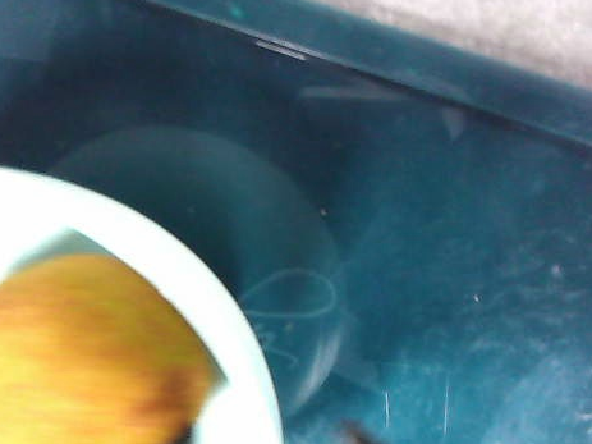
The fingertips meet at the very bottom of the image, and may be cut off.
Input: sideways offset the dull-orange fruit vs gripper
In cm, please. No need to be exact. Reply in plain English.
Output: 4cm to the left.
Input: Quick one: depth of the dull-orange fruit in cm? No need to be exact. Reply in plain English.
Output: Approximately 10cm.
